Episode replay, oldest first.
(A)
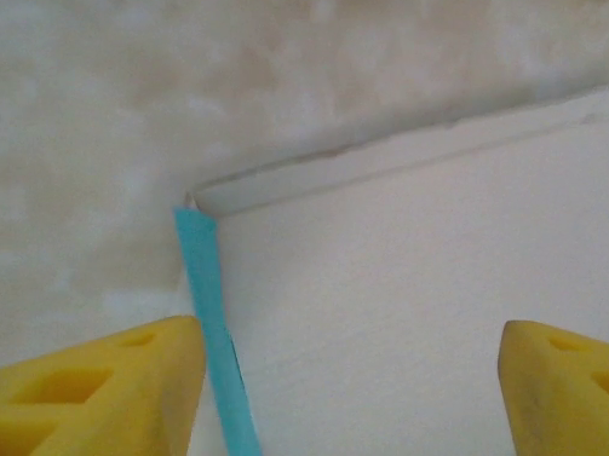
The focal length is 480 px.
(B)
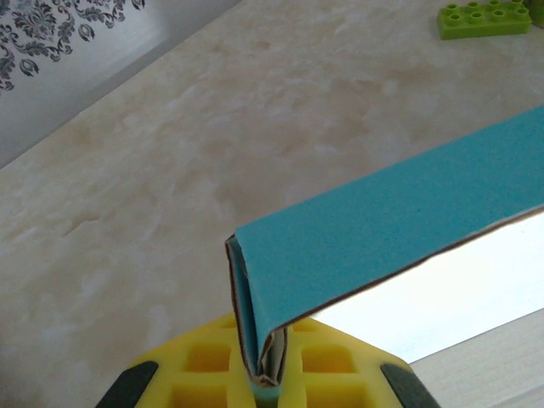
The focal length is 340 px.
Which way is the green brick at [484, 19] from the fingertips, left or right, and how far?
right 17.7 centimeters
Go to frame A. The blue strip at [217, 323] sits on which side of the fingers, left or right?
left
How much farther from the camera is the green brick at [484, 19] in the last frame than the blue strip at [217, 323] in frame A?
10.0 centimeters
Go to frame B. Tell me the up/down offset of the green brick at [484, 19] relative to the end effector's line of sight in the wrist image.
up 9.1 centimeters
